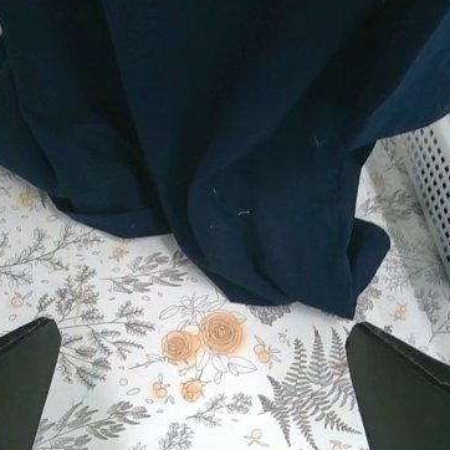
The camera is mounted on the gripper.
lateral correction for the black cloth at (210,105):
0.5 centimetres to the right
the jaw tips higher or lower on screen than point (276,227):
lower
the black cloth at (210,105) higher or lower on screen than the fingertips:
higher
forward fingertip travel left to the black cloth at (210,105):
21.6 centimetres
